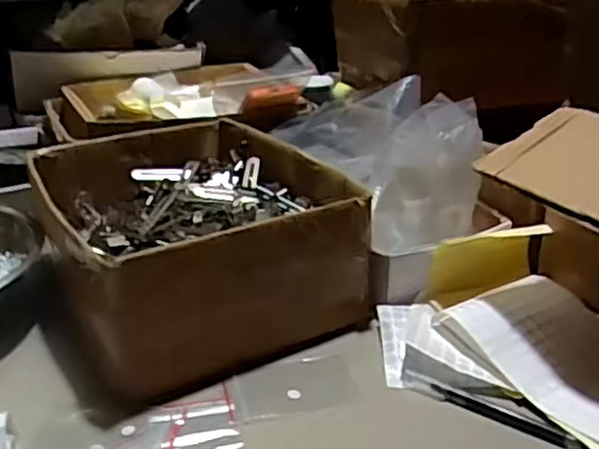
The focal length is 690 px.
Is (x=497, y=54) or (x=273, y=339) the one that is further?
(x=497, y=54)

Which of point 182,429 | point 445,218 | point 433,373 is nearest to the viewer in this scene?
point 182,429

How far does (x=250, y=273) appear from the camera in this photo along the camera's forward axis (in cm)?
56.5

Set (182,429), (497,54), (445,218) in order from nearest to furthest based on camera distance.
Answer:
(182,429), (445,218), (497,54)

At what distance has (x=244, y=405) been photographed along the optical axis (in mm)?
538

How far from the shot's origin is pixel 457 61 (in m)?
0.774

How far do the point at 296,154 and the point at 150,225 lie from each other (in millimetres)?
171

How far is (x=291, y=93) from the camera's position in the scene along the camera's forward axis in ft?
2.876

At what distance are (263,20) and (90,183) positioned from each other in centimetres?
71.6

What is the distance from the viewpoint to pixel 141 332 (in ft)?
1.688

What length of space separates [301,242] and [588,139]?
0.249 metres

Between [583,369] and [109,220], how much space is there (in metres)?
0.494

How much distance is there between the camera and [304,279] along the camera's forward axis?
1.954 feet

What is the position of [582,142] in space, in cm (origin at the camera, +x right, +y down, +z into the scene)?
(23.0, -6.7, 56.4)

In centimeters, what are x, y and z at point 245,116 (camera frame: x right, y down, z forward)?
(-6.9, -13.9, 88.4)

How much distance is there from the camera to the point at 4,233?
67.0cm

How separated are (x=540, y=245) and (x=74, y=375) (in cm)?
45.4

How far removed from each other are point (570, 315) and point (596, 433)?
12.4 centimetres

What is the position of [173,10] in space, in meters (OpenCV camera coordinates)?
(-0.194, -0.330, 1.053)

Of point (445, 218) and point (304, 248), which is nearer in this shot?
point (304, 248)

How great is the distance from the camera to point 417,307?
2.054ft

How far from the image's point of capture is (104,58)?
97.1 cm

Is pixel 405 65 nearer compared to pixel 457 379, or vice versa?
pixel 457 379
